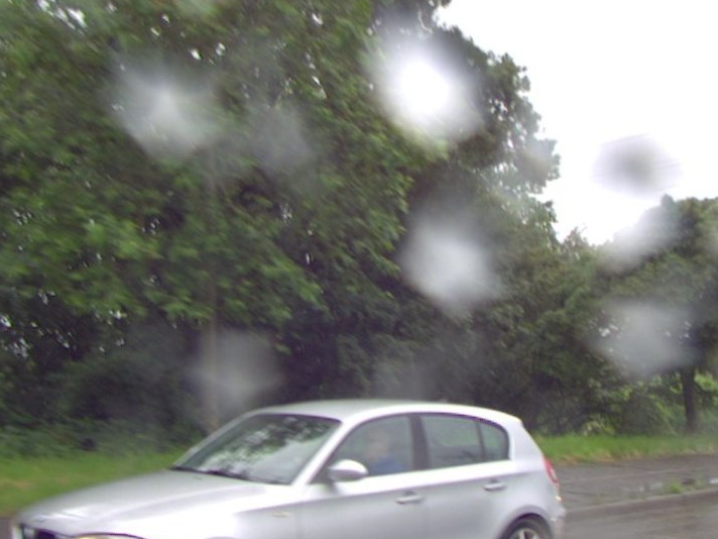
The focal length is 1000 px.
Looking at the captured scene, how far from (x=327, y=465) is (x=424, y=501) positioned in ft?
4.64

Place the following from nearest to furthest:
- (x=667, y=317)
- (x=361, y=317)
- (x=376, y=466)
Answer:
(x=376, y=466), (x=361, y=317), (x=667, y=317)

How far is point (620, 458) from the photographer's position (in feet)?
58.4

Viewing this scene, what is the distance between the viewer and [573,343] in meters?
24.3

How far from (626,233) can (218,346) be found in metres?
9.60

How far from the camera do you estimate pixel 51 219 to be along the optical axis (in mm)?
13926

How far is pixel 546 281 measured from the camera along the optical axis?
86.1 feet

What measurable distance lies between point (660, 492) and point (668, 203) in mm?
10851

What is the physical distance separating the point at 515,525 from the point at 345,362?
12.2 meters

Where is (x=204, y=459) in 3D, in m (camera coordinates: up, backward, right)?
(-1.30, -6.96, -1.10)

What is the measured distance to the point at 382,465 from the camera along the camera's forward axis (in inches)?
269

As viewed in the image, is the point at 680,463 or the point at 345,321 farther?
the point at 345,321

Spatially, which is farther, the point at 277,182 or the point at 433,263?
the point at 433,263

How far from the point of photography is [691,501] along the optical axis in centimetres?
1350

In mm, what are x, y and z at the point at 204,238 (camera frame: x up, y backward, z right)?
(410, -14384, -2228)

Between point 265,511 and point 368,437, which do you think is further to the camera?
point 368,437

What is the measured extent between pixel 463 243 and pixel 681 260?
8.38 meters

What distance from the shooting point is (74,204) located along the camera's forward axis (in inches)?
541

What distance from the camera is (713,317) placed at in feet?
73.5

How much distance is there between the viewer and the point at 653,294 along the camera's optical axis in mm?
22166

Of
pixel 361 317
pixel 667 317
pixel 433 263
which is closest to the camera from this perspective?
pixel 361 317

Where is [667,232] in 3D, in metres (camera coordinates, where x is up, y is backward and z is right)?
(0.74, -22.63, 6.73)

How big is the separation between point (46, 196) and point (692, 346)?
1524cm
